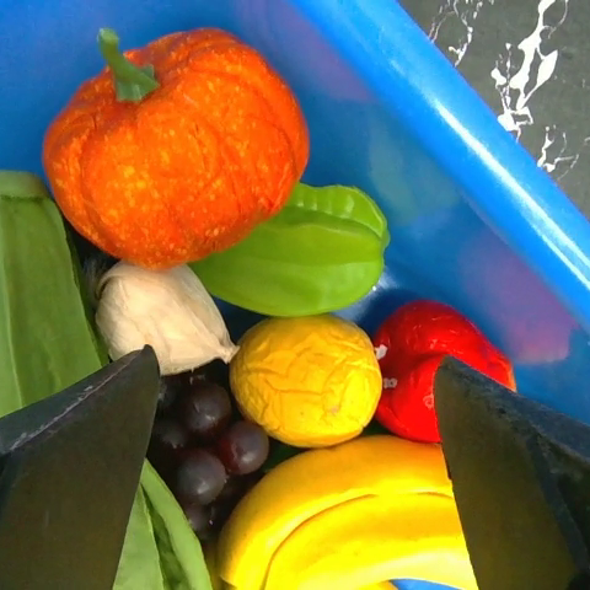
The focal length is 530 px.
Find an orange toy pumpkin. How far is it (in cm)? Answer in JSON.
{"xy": [177, 144], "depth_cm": 13.7}
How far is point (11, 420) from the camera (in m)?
0.10
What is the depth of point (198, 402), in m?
0.20
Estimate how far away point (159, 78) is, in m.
0.15
